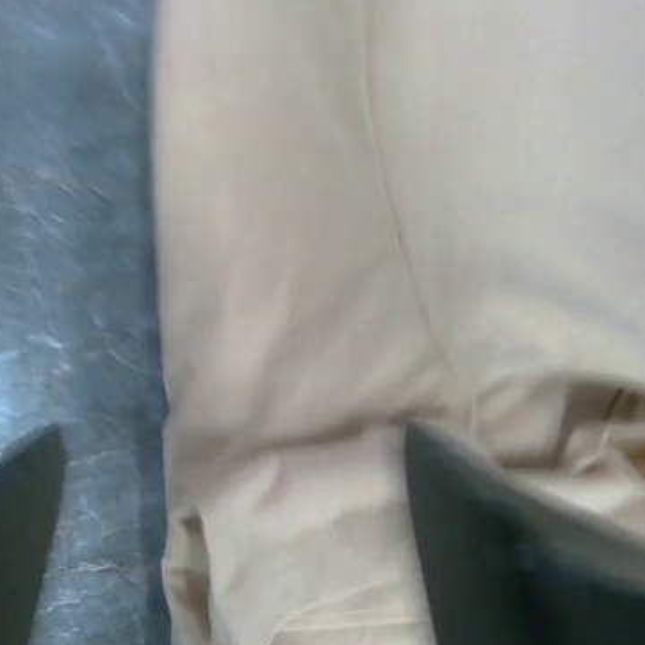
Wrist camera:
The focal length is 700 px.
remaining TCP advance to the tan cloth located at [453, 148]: 13.2 centimetres
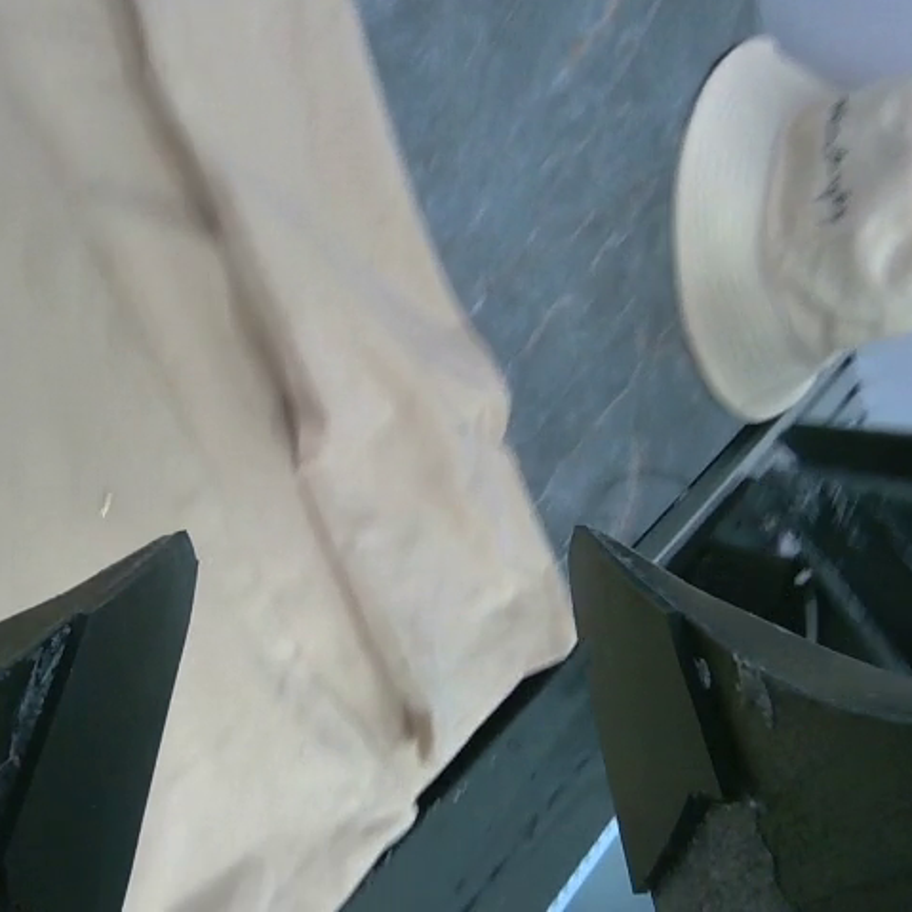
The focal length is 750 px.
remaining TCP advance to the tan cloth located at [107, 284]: 12.1 centimetres
